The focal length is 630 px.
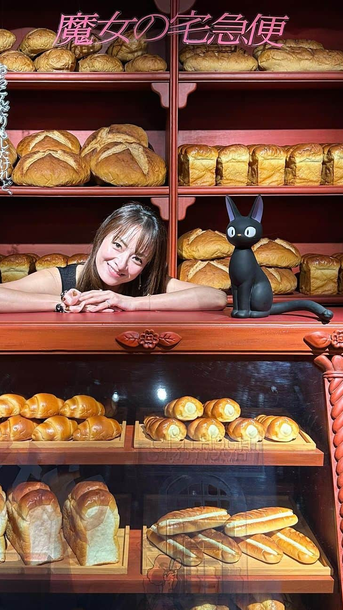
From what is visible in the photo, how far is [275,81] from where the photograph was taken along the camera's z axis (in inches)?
109

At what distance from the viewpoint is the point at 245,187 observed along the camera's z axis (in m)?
2.77

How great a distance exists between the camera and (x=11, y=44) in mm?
2820

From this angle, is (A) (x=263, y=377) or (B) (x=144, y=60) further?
(B) (x=144, y=60)

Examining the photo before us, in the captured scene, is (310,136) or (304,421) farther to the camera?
(310,136)

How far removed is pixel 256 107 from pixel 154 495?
2.10m

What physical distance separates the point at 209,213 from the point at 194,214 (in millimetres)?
76

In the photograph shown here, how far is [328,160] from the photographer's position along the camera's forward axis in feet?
9.66

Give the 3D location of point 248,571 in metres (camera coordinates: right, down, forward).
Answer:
(0.20, 0.70, 1.69)

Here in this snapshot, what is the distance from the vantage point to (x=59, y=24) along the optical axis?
2.98 metres

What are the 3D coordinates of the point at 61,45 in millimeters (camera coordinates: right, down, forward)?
(-496, -1167, 2833)

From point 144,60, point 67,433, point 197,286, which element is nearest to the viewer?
point 67,433

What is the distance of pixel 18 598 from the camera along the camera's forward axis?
166 cm

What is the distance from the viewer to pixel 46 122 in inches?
121

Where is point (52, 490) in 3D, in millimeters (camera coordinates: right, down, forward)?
(-316, 493, 1677)

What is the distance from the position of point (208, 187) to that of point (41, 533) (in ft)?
5.46

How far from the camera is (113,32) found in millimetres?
2864

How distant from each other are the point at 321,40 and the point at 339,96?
11.2 inches

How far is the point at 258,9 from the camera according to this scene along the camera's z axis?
3.06m

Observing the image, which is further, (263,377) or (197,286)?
(197,286)

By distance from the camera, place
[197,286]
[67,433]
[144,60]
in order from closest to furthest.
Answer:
1. [67,433]
2. [197,286]
3. [144,60]

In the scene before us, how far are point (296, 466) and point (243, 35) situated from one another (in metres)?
2.03

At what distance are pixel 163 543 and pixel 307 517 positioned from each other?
398 mm
